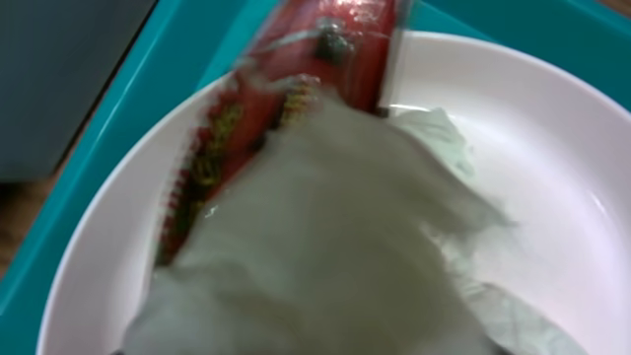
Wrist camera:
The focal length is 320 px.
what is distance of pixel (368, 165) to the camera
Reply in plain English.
Close to 3.4 inches.
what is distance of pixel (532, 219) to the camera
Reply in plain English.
Close to 3.8 inches.
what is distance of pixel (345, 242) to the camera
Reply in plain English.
Close to 3.3 inches.
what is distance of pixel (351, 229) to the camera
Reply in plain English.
Close to 3.3 inches.
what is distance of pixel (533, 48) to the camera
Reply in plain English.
Close to 4.1 inches.
